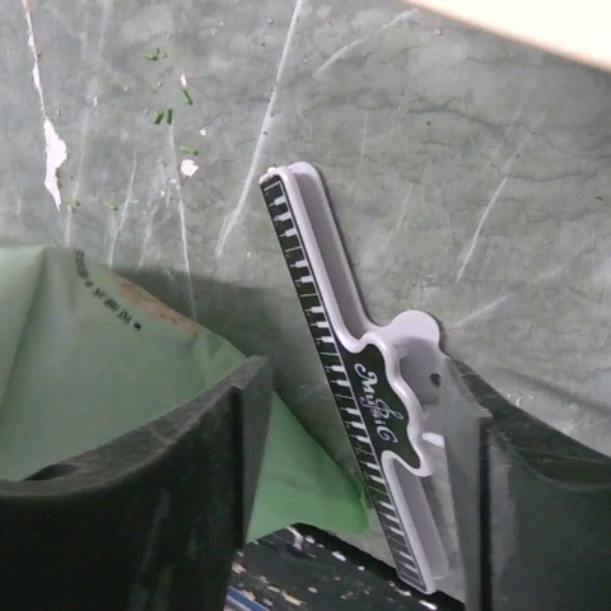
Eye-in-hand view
### Where does the green litter bag @ (9, 355) sit laterally compared with the fingertips in m?
Looks like 0.093 m to the left.

